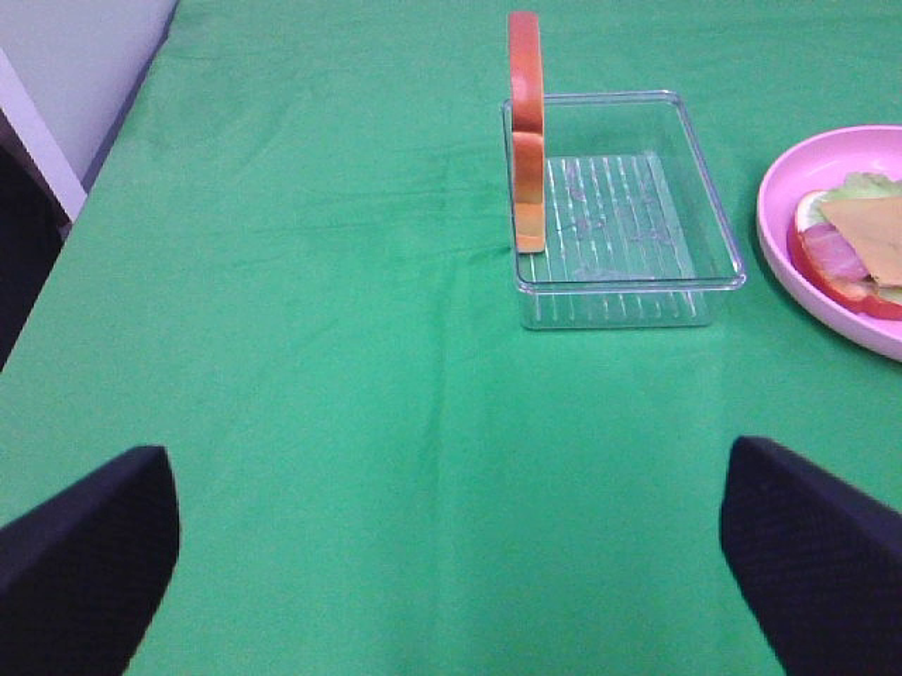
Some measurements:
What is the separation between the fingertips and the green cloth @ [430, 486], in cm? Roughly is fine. 27cm
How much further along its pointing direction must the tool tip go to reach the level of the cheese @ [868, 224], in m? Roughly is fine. 0.33m
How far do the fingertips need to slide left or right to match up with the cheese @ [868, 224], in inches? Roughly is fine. right by 11in
